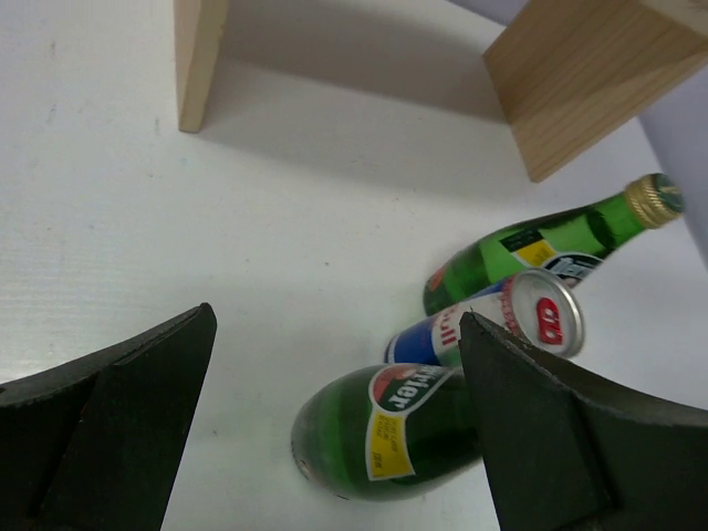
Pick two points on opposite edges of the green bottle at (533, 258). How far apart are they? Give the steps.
True size ≈ 18.2 cm
Edges: (424, 299), (682, 203)
Size in pixels = √((682 − 424)² + (299 − 203)²) = 275 px
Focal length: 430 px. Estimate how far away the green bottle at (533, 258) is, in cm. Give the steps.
Distance = focal length × true size / size in pixels = 430 × 18.2 / 275 = 28.5 cm
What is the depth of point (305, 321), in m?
0.309
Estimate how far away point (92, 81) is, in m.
0.308
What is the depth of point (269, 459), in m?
0.263
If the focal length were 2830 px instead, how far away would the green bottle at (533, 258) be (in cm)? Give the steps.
Distance = focal length × true size / size in pixels = 2830 × 18.2 / 275 = 187.3 cm
